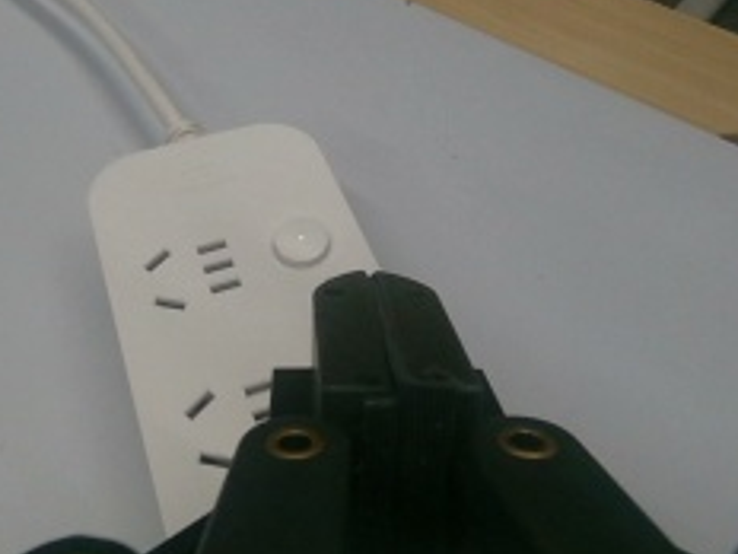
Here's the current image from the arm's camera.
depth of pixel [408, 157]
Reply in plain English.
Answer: 9.6 inches from the camera.
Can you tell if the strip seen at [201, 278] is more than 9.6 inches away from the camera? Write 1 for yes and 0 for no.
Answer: 0
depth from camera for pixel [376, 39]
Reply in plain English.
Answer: Depth: 11.0 inches.
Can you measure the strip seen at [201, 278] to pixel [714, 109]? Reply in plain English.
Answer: roughly 9.3 inches
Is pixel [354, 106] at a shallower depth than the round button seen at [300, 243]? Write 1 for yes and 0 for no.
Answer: 0
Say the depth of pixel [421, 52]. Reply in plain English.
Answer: Roughly 10.9 inches.
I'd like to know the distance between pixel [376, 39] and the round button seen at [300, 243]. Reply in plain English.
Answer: Around 5.3 inches.
